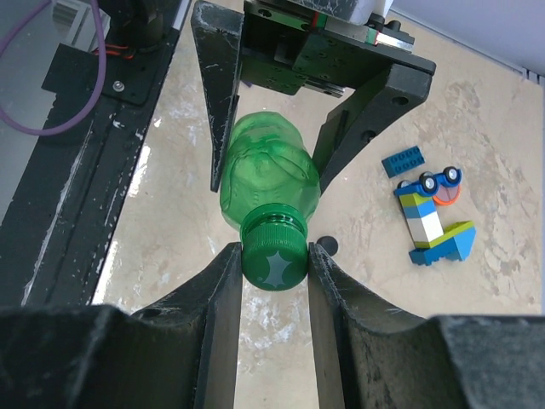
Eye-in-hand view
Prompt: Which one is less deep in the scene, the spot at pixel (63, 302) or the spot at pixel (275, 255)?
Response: It's the spot at pixel (275, 255).

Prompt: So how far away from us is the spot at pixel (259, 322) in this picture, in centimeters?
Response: Depth: 9.6cm.

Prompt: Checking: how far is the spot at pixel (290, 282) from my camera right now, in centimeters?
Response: I'd estimate 9.7cm.

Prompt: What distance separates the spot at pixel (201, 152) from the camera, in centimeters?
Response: 45.3cm from the camera.

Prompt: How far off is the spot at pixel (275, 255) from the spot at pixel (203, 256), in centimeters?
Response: Best guess: 31.1cm.

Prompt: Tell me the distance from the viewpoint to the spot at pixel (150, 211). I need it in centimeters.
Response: About 42.0cm.

